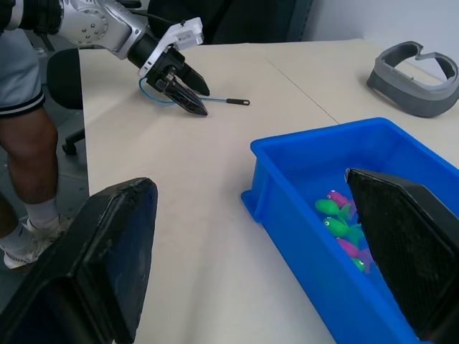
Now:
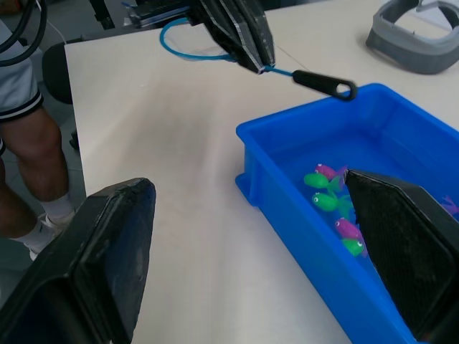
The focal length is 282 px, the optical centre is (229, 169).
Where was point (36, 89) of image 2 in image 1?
[40, 90]
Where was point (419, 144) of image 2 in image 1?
[420, 178]
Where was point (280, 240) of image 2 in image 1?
[283, 259]
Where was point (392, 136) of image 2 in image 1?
[394, 169]
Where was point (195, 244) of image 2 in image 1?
[197, 255]
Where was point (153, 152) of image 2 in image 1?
[159, 160]
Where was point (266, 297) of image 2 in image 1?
[267, 315]
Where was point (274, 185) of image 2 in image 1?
[283, 203]
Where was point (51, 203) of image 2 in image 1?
[36, 206]
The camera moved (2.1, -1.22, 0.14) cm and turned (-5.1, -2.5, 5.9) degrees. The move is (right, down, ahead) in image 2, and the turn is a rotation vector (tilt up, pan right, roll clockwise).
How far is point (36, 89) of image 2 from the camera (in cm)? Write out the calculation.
Match in image 1: (40, 90)
Lens distortion: small
Corrected for the turn = (40, 90) rotated by (5.1, 2.5, -5.9) degrees = (44, 84)
Shift in x = 44 − 36 = 8 px, too small to triangulate
Estimated depth ≈ 71.0 cm
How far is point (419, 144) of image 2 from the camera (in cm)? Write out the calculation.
Match in image 1: (420, 178)
Lens distortion: small
Corrected for the turn = (420, 178) rotated by (5.1, 2.5, -5.9) degrees = (438, 132)
Shift in x = 438 − 419 = 19 px
Pixels from centre = 438 − 229 = 209 px
Depth = (focal length × move right − pixels from centre × move ahead) / shift = (282 × 2.1 − 209 × 0.14) / 19 = (592.2 − 29.26) / 19 = 562.94 / 19 = 29.6 cm
